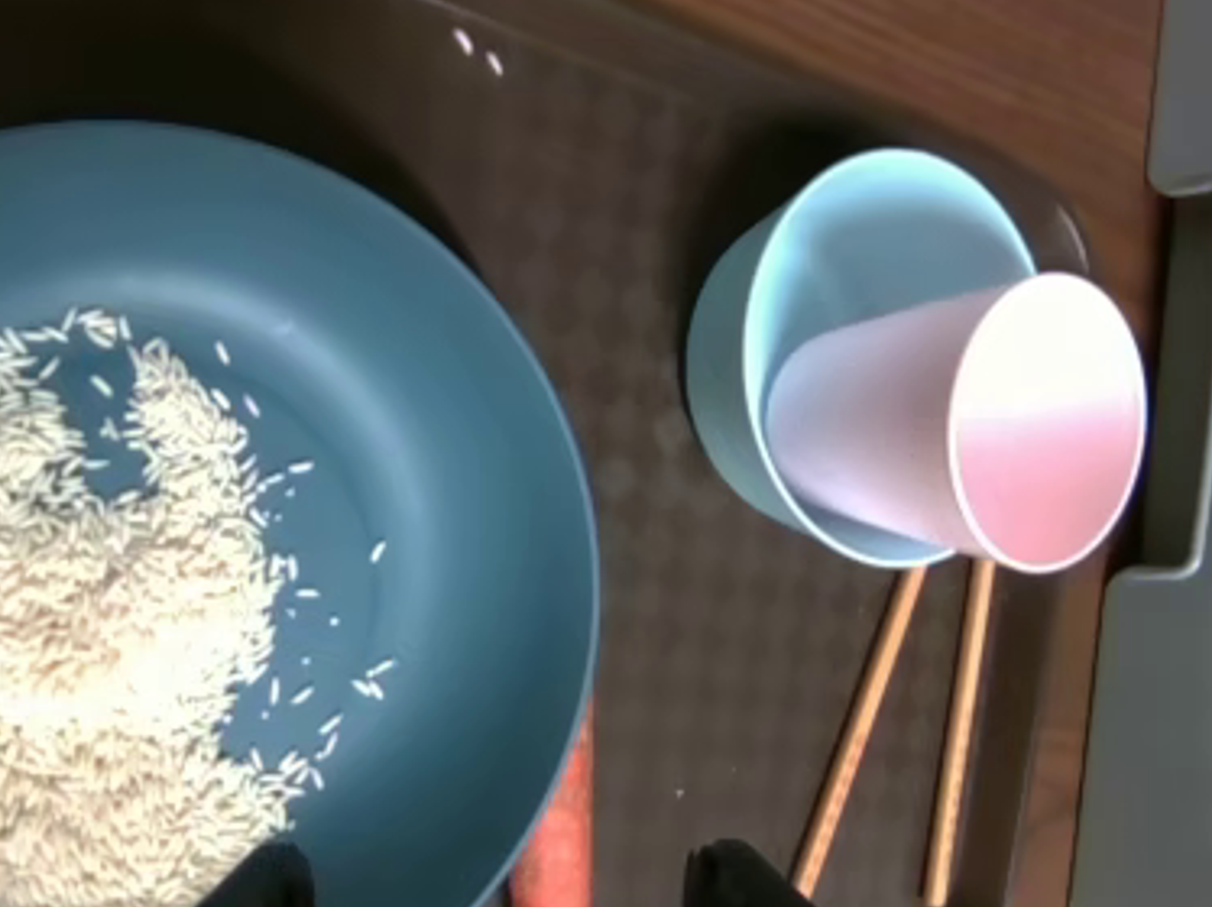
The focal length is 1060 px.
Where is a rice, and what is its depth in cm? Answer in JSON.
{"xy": [30, 727], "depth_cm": 24.3}
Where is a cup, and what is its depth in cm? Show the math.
Pixel: (944, 438)
Edges: (930, 302), (992, 557)
Apparent size = √((992 - 930)² + (557 - 302)²) = 262 px
Actual size ≈ 6.9 cm
Depth = focal length · actual size / apparent size = 1060 · 6.9 / 262 = 27.9 cm
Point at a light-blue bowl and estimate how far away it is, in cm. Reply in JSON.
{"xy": [896, 234], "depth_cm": 32.2}
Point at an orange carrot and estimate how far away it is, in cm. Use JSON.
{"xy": [549, 879], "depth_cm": 28.1}
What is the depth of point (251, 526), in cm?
26.5
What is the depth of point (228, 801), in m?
0.265
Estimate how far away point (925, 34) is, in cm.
36.2
